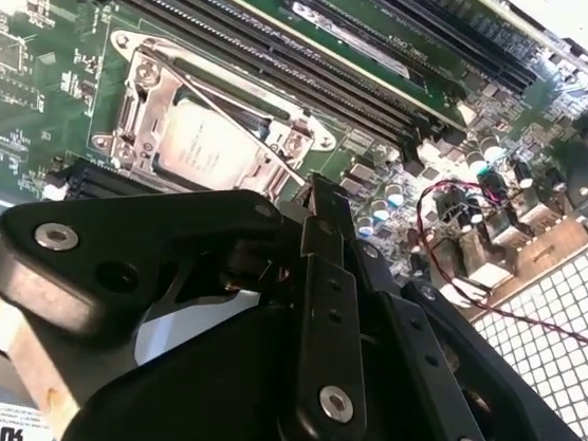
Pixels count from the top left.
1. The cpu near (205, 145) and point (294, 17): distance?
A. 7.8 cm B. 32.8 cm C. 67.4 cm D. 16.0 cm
A
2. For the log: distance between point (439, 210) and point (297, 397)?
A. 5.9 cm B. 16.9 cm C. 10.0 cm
B
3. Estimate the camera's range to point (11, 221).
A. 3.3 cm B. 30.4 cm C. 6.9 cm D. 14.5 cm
C
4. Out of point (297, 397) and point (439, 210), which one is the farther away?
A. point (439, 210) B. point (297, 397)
A
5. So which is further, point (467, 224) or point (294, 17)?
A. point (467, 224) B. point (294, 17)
A
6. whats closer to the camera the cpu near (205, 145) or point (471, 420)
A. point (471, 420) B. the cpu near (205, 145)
A
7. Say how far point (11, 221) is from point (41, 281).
1.3 cm
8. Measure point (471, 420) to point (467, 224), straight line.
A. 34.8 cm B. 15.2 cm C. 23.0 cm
B
